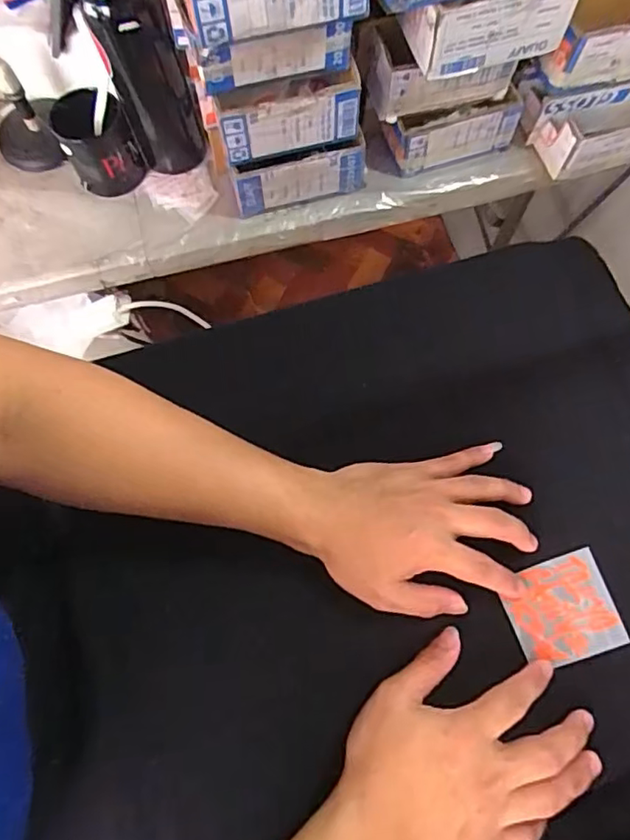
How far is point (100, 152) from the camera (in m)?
0.656
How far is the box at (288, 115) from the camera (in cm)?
62.4
